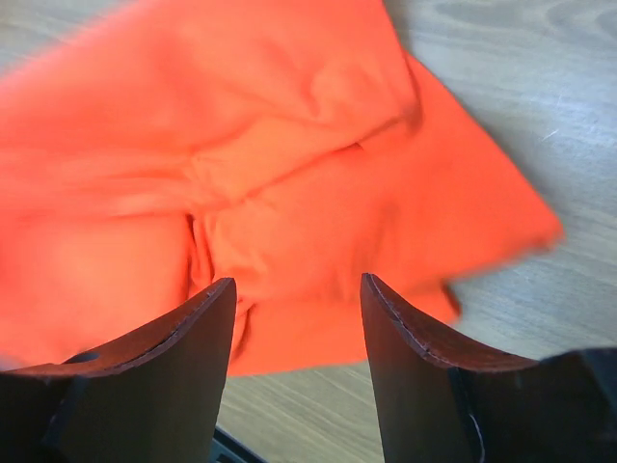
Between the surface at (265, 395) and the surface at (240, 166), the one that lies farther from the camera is the surface at (265, 395).
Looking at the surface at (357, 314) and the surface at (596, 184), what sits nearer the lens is the surface at (596, 184).
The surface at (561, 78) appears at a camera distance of twenty centimetres.
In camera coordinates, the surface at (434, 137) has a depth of twenty-three centimetres.
